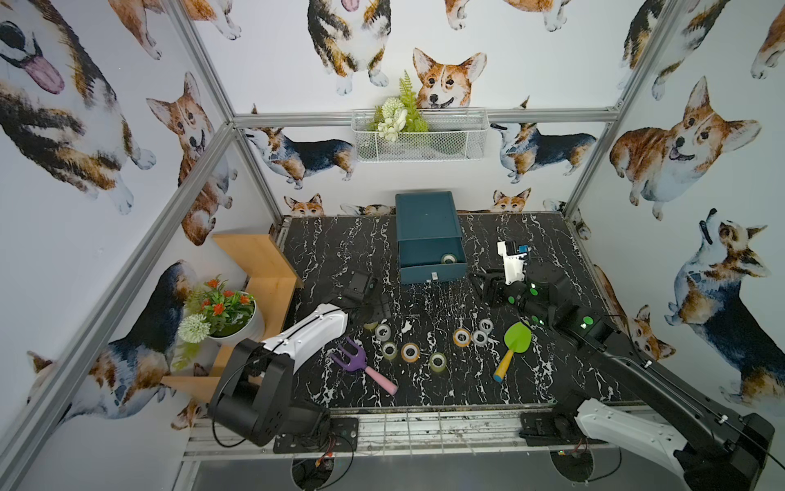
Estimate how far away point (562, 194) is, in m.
1.212
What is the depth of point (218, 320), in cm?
75.2
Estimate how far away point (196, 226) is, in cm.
78.3
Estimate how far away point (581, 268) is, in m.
1.078
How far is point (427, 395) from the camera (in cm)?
81.1
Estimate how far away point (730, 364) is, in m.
0.651
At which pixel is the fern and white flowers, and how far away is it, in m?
(401, 114), 0.791 m
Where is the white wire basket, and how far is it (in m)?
(452, 135), 0.863 m
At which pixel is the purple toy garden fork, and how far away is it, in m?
(357, 359), 0.874 m
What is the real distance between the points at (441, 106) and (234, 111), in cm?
63.5
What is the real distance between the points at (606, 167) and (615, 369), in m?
0.795
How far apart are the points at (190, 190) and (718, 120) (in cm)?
121.3
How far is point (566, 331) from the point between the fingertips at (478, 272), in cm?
25.0
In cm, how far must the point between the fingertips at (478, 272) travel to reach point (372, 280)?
25.6
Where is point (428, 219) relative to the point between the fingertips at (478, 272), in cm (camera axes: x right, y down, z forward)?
-11.0, -14.2, 19.1
